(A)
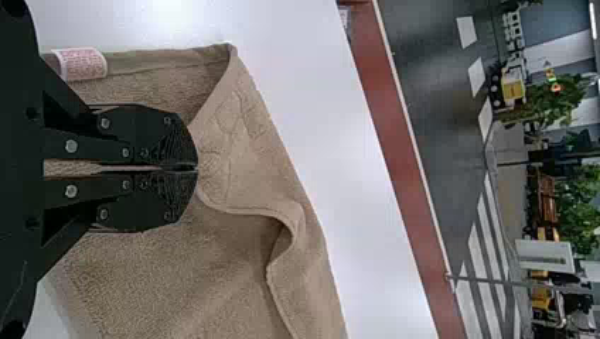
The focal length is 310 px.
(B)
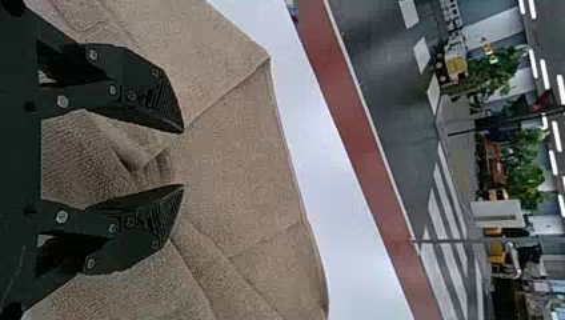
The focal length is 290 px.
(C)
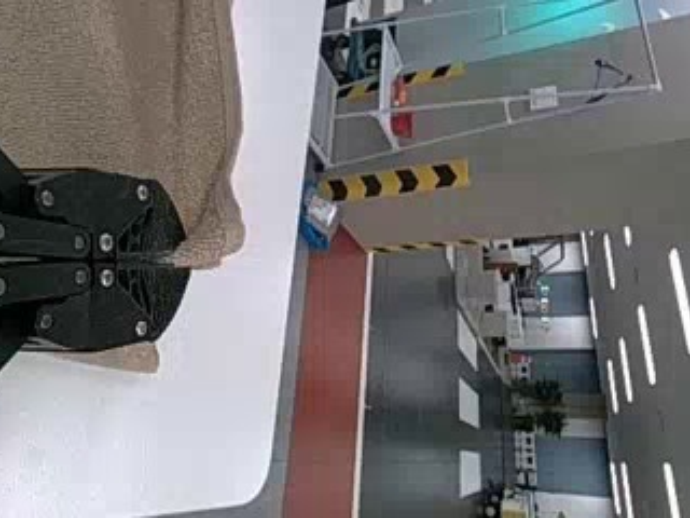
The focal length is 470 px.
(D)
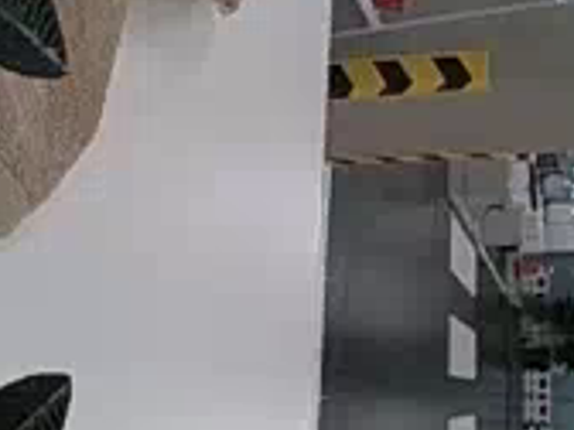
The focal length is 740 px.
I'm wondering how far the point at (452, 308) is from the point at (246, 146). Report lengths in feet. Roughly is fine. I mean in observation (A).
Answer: ~12 feet
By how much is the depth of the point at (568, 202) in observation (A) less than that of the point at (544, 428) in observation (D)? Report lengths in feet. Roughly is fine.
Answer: 16 feet
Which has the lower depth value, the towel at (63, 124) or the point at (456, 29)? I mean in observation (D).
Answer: the towel at (63, 124)
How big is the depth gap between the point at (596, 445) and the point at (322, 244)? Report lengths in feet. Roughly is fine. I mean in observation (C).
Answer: ~34 feet
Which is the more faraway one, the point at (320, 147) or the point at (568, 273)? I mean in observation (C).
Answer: the point at (568, 273)
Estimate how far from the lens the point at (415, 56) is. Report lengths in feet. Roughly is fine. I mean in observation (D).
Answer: ~8 feet
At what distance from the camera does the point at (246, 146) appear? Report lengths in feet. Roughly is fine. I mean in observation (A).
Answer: ~1 foot
